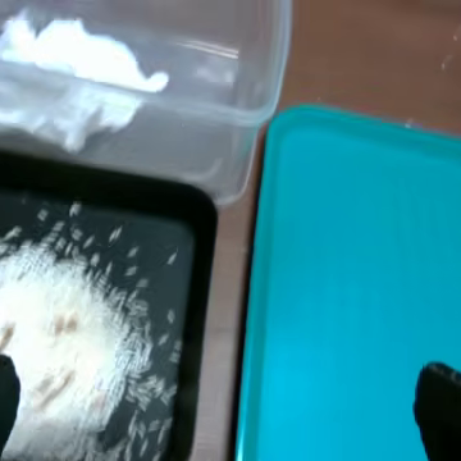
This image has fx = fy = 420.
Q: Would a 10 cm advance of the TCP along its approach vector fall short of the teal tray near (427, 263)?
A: Yep
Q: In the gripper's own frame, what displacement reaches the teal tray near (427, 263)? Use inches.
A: Right by 6.7 in, down by 4.0 in, forward by 8.8 in
